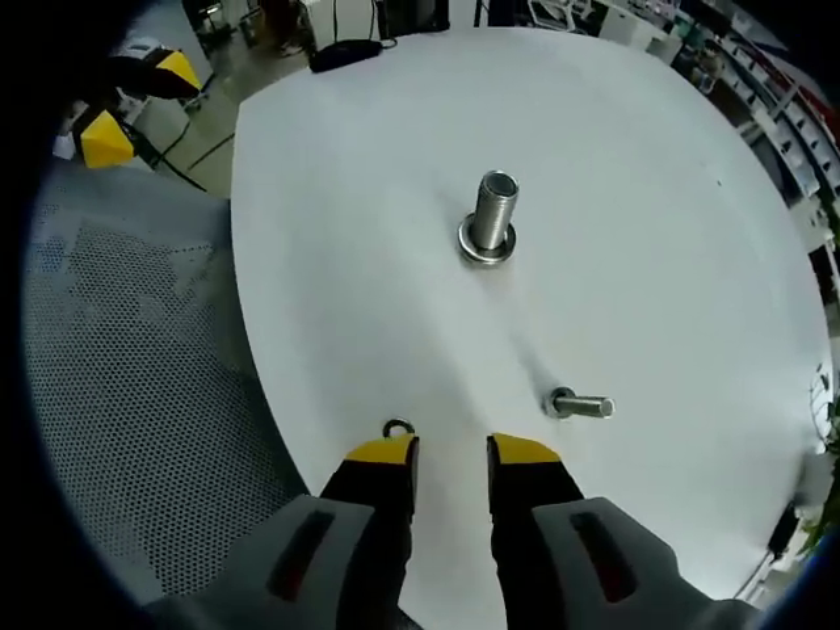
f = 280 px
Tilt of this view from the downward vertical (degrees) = 15 degrees
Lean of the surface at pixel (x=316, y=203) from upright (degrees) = 90 degrees
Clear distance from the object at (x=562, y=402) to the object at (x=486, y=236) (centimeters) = 8.3 cm
